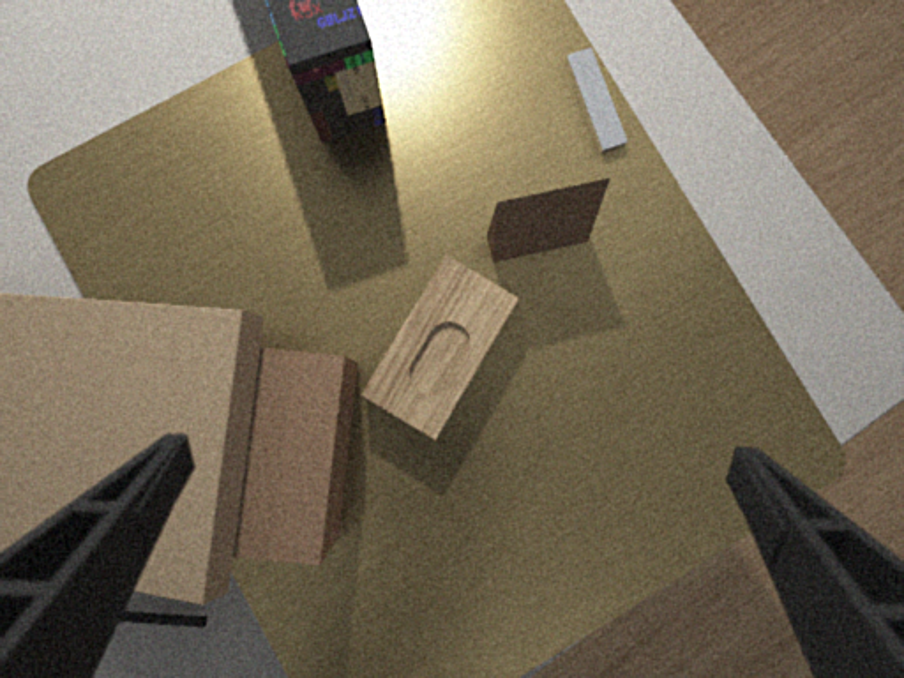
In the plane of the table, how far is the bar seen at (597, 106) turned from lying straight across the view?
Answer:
71 deg.
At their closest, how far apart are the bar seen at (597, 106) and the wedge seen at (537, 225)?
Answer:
40 mm.
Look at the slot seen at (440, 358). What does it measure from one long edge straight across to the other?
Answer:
24 mm.
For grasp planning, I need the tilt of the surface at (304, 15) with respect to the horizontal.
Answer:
0 deg.
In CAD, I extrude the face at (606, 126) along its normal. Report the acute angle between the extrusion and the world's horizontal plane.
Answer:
89 deg.
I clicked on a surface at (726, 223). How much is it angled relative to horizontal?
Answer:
0 deg.
